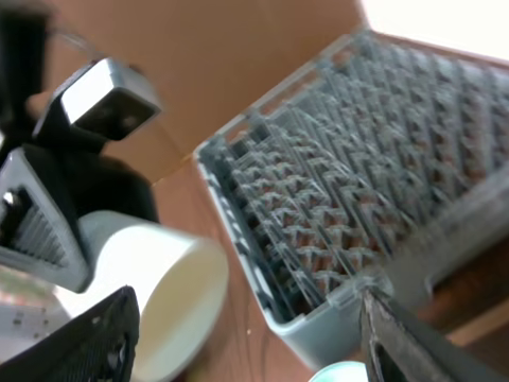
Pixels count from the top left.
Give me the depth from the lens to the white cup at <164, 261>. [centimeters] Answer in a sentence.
The white cup at <164, 261> sits about 14.3 cm away.
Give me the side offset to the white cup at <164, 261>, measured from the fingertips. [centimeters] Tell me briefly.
3.3 cm left or so.
